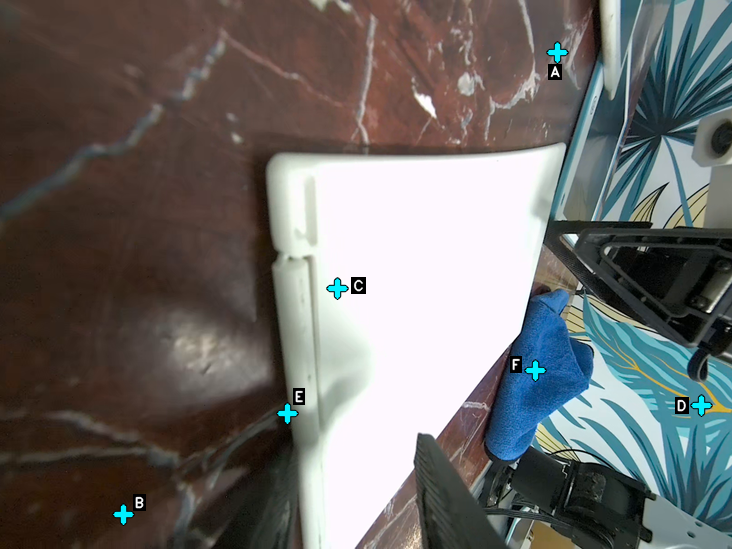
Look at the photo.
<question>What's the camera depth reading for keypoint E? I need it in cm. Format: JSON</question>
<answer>{"answer_cm": 9.1}</answer>
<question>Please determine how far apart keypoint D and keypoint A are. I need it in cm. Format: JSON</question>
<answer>{"answer_cm": 70.0}</answer>
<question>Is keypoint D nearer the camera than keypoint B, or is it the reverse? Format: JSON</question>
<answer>{"answer": "keypoint B"}</answer>
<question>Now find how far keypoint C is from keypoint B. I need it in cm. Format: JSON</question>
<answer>{"answer_cm": 6.6}</answer>
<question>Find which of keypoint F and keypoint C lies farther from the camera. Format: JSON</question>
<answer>{"answer": "keypoint F"}</answer>
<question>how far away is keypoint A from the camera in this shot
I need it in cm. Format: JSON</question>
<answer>{"answer_cm": 18.0}</answer>
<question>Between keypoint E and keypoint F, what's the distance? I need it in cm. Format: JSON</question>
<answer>{"answer_cm": 28.4}</answer>
